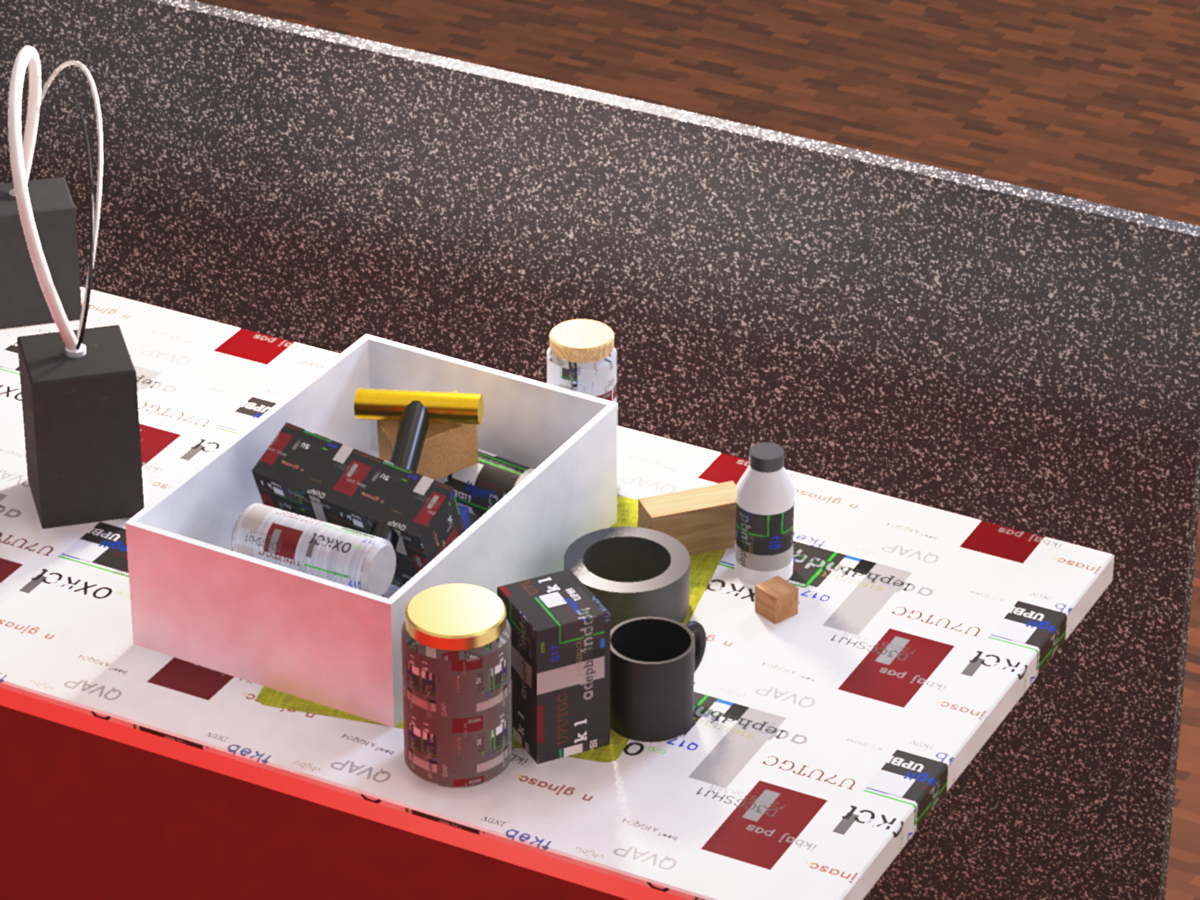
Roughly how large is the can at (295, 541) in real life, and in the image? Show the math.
True size: about 14.1 cm
Edge pixels: (236, 523), (394, 571)
Size in the image = sqrt((394 - 236)^2 + (571 - 523)^2) = 165 px
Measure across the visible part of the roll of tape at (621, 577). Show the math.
True size: about 9.3 cm
Edge pixels: (582, 582), (689, 570)
Size in the image = sqrt((689 - 582)^2 + (582 - 570)^2) = 108 px
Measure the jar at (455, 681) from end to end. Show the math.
True size: about 16.3 cm
Edge pixels: (455, 584), (457, 787)
Size in the image = sqrt((457 - 455)^2 + (787 - 584)^2) = 203 px
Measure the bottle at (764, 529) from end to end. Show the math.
True size: about 12.5 cm
Edge pixels: (763, 581), (766, 442)
Size in the image = sqrt((766 - 763)^2 + (581 - 442)^2) = 139 px
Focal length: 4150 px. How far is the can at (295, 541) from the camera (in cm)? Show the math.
Distance = focal length * true size / size in the image = 4150 * 14.1 / 165 = 354.6 cm
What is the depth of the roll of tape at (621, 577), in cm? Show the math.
Distance = focal length * true size / size in the image = 4150 * 9.3 / 108 = 357.4 cm
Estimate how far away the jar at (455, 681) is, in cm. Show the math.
Distance = focal length * true size / size in the image = 4150 * 16.3 / 203 = 333.2 cm
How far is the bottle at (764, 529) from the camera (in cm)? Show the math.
Distance = focal length * true size / size in the image = 4150 * 12.5 / 139 = 373.2 cm
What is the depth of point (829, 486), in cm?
376.3
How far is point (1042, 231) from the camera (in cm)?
376.1
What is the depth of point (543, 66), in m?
6.342
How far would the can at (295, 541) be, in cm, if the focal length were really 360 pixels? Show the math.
Distance = focal length * true size / size in the image = 360 * 14.1 / 165 = 30.8 cm
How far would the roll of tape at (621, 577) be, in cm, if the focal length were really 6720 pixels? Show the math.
Distance = focal length * true size / size in the image = 6720 * 9.3 / 108 = 578.7 cm
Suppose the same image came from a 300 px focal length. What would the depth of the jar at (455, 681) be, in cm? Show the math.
Distance = focal length * true size / size in the image = 300 * 16.3 / 203 = 24.1 cm
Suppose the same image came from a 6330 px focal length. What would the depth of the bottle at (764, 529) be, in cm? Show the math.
Distance = focal length * true size / size in the image = 6330 * 12.5 / 139 = 569.2 cm
